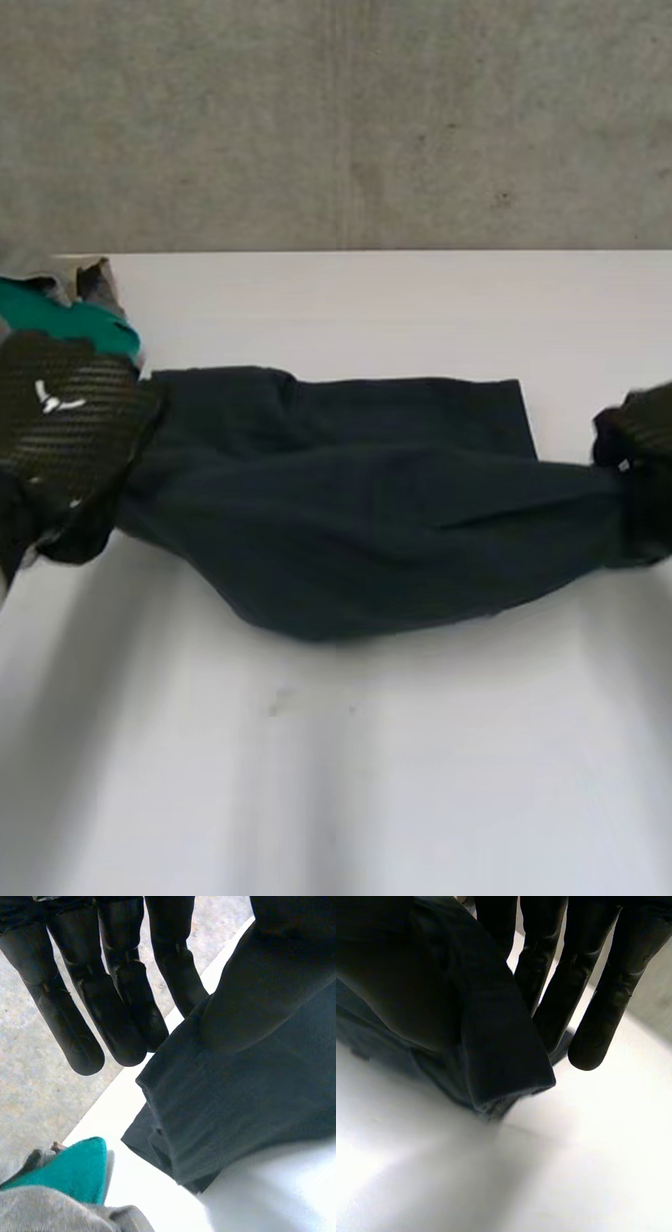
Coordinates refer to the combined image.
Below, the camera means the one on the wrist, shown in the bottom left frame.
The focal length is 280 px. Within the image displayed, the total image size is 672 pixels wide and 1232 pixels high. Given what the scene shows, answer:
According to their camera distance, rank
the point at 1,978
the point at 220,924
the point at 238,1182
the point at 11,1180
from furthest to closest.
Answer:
the point at 220,924 → the point at 1,978 → the point at 11,1180 → the point at 238,1182

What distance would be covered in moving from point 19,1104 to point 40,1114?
55 mm

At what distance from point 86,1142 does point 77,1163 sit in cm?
4.1

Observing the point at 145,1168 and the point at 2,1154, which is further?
the point at 2,1154

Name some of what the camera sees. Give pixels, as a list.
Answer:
- cloth (270, 1086)

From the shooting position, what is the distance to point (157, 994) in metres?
0.82

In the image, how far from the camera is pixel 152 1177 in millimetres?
388

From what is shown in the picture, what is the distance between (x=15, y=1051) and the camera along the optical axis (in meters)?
0.65

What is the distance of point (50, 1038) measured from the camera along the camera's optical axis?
0.68 m

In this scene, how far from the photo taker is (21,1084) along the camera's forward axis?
0.66m

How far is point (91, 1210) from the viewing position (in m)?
0.37

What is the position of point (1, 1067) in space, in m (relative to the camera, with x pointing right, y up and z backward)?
(-0.397, -0.009, -0.635)

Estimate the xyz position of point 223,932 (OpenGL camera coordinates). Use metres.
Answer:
(0.182, 0.438, -0.917)

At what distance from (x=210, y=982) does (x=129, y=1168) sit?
56.0 cm

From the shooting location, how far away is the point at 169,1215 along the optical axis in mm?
328

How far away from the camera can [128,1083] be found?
68.9 cm

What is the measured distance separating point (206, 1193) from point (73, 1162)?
0.22 meters

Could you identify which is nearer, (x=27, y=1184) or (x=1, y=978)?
(x=27, y=1184)
